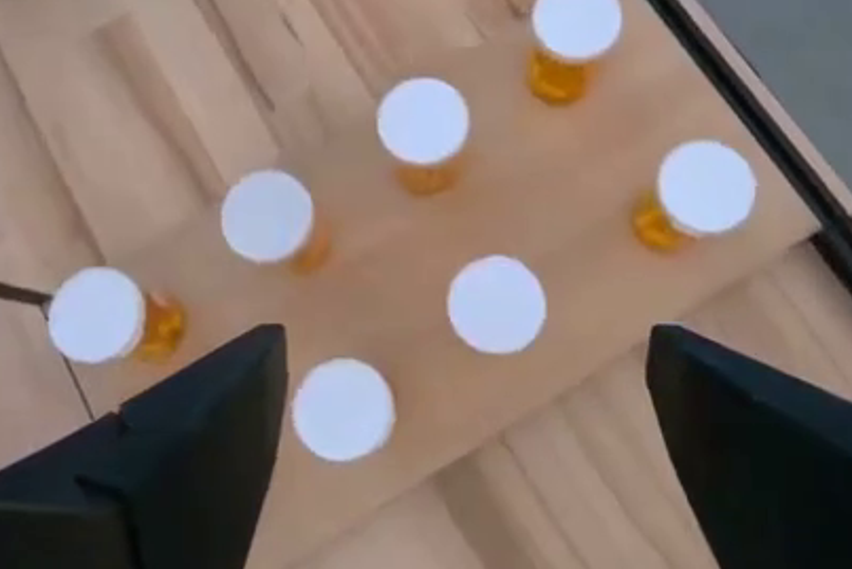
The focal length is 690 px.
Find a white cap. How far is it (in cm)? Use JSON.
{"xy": [497, 303], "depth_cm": 31.7}
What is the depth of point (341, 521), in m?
0.362
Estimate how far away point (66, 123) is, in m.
0.475
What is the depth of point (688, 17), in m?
0.440
